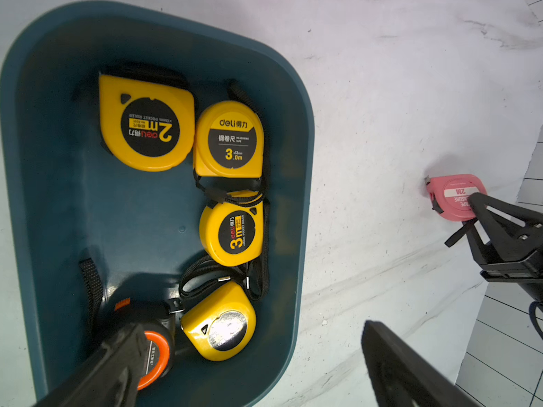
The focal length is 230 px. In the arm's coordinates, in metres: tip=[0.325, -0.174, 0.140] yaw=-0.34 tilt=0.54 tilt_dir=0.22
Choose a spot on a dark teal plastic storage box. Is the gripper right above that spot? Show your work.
Dark teal plastic storage box: at (86, 205)
Where the gripper would land: (181, 236)
Gap right in the image ≈ -0.065 m
Gap up in the image ≈ 0.032 m
Image right, in the arm's axes = (cos(yaw), sin(yaw)) = (cos(-0.34), sin(-0.34)) = (0.943, -0.333)
Image up, in the arm's axes = (-sin(yaw), cos(yaw)) = (0.333, 0.943)
Move = gap right × image right + gap up × image up = -0.065 × (0.943, -0.333) + 0.032 × (0.333, 0.943) = (-0.051, 0.052) m
Target = tip + move = (0.325, -0.174) + (-0.051, 0.052) = (0.274, -0.122) m
Length of the move = √((-0.051)² + 0.052²) = 0.073 m
Lined up (within 0.02 m)? 0.073 ≥ 0.02, so no
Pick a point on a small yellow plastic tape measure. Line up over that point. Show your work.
Small yellow plastic tape measure: at (146, 111)
Where the gripper would land: (181, 236)
Gap right in the image ≈ -0.023 m
Gap up in the image ≈ 0.091 m
Image right, in the arm's axes = (cos(yaw), sin(yaw)) = (cos(-0.34), sin(-0.34)) = (0.943, -0.333)
Image up, in the arm's axes = (-sin(yaw), cos(yaw)) = (0.333, 0.943)
Move = gap right × image right + gap up × image up = -0.023 × (0.943, -0.333) + 0.091 × (0.333, 0.943) = (0.009, 0.093) m
Target = tip + move = (0.325, -0.174) + (0.009, 0.093) = (0.334, -0.081) m
Length of the move = √(0.009² + 0.093²) = 0.093 m
Lined up before moving (within 0.02 m)? 0.093 ≥ 0.02, so no
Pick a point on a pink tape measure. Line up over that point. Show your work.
Pink tape measure: at (448, 189)
Where the gripper would land: (181, 236)
Gap right in the image ≈ 0.315 m
Gap up in the image ≈ 0.023 m
Image right, in the arm's axes = (cos(yaw), sin(yaw)) = (cos(-0.34), sin(-0.34)) = (0.943, -0.333)
Image up, in the arm's axes = (-sin(yaw), cos(yaw)) = (0.333, 0.943)
Move = gap right × image right + gap up × image up = 0.315 × (0.943, -0.333) + 0.023 × (0.333, 0.943) = (0.305, -0.083) m
Target = tip + move = (0.325, -0.174) + (0.305, -0.083) = (0.630, -0.257) m
Length of the move = √(0.305² + (-0.083)²) = 0.316 m
Lined up before moving (within 0.02 m)? 0.316 ≥ 0.02, so no
